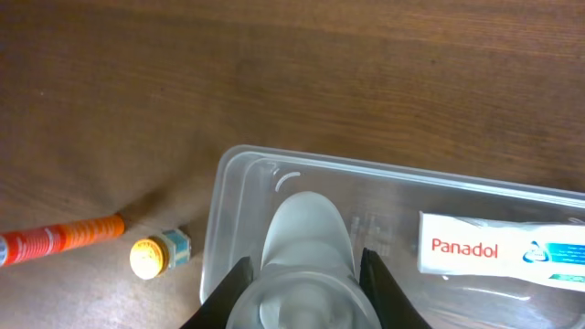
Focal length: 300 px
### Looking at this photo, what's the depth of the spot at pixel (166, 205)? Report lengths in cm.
The spot at pixel (166, 205) appears at a camera distance of 34.5 cm.

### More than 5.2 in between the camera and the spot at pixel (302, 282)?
no

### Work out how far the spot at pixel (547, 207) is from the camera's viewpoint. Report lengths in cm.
The spot at pixel (547, 207) has a depth from the camera of 25.2 cm.

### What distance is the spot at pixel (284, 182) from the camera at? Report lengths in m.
The spot at pixel (284, 182) is at a depth of 0.309 m.

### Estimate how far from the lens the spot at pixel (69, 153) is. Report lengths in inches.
The estimated depth of the spot at pixel (69, 153) from the camera is 15.1 in.

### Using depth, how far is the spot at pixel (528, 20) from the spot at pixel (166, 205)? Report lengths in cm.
The actual distance between the spot at pixel (528, 20) and the spot at pixel (166, 205) is close to 40.7 cm.

